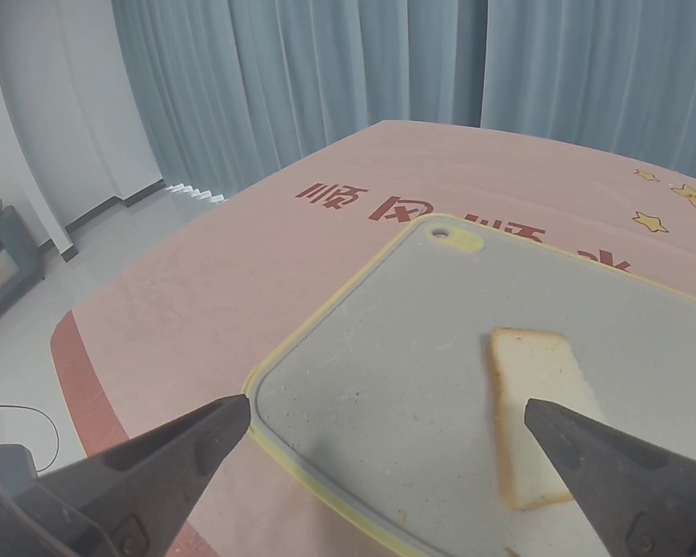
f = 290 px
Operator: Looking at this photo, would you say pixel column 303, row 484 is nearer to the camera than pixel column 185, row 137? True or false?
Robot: True
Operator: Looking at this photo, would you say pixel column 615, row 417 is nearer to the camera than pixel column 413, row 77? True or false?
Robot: True
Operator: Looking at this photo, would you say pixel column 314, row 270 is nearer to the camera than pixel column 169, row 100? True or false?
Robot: True
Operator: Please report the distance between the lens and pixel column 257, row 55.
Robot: I'd estimate 45.9 inches.
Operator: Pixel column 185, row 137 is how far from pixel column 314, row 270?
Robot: Just about 97.2 inches.
